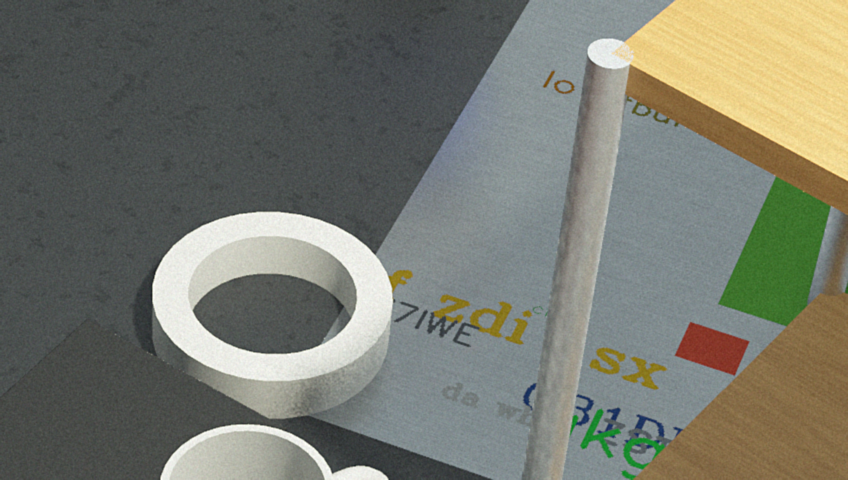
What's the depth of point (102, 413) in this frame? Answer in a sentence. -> It's 110 centimetres away.
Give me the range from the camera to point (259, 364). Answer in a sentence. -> I'd estimate 117 centimetres.
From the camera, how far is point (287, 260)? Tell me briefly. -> Roughly 124 centimetres from the viewpoint.
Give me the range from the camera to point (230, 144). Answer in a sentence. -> The depth is 131 centimetres.
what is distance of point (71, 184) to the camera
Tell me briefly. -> Estimated at 128 centimetres.
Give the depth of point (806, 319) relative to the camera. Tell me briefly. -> Depth: 123 centimetres.
